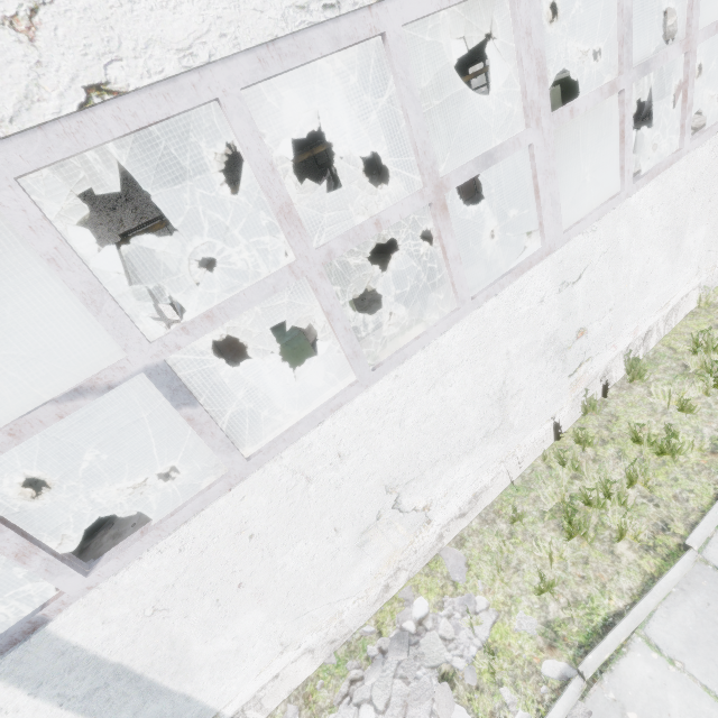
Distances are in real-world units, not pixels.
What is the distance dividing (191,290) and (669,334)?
9370 mm

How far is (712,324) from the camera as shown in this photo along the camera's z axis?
19.0ft

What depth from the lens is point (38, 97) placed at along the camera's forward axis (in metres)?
1.75

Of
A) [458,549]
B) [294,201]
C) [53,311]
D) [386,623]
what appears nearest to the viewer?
[386,623]

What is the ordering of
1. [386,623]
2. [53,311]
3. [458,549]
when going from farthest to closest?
[53,311]
[458,549]
[386,623]

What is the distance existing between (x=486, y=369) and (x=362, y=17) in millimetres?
3199

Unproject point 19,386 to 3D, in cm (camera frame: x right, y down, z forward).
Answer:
(-1004, 81, 1062)

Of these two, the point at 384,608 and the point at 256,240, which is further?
the point at 256,240

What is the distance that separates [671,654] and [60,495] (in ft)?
30.8

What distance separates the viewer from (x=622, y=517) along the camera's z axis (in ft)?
12.2

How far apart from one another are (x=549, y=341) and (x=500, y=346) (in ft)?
2.86

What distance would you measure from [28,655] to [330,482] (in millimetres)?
2382

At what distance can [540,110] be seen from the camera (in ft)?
11.0

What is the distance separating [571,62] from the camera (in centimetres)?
2814

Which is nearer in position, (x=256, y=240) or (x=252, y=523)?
(x=252, y=523)

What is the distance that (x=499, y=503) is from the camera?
478 centimetres

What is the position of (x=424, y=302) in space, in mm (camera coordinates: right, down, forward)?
(1855, -1602, 10148)

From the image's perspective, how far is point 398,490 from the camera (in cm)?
387

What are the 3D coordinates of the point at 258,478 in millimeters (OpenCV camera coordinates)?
(-833, 991, 2979)

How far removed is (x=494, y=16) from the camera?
739 inches

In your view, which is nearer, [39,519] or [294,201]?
[39,519]

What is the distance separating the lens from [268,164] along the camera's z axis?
2367 mm

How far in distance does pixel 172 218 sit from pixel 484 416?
7.08m
